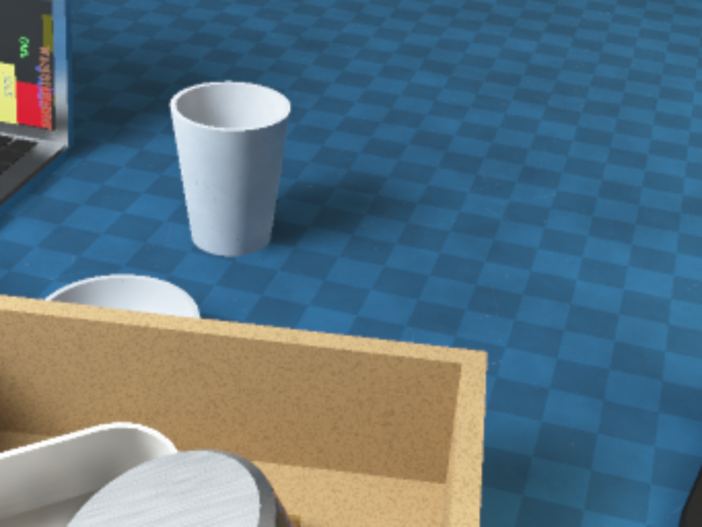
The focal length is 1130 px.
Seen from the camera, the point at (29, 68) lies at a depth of 78.5 cm.
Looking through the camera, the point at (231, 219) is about 69.1 cm away.
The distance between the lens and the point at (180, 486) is 39.5 cm.
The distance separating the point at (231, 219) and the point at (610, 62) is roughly 48.8 cm.
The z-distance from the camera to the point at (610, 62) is 103.3 cm.
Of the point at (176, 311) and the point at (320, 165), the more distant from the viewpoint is the point at (320, 165).
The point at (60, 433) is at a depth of 55.0 cm.
